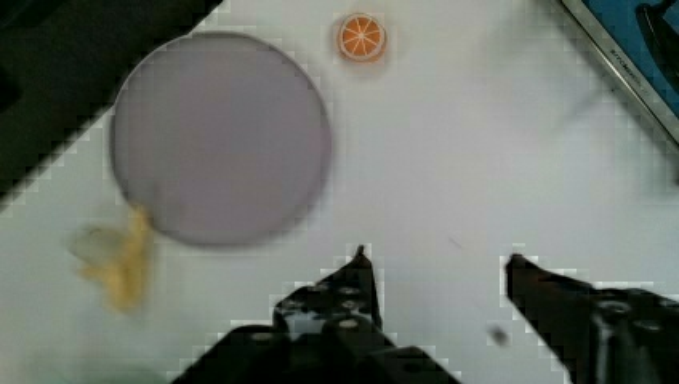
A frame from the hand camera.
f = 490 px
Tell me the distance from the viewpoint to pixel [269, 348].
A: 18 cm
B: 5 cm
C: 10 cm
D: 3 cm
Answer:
C
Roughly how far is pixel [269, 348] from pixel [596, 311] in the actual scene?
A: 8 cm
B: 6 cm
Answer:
A
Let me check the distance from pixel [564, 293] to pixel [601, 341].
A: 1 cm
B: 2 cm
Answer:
B
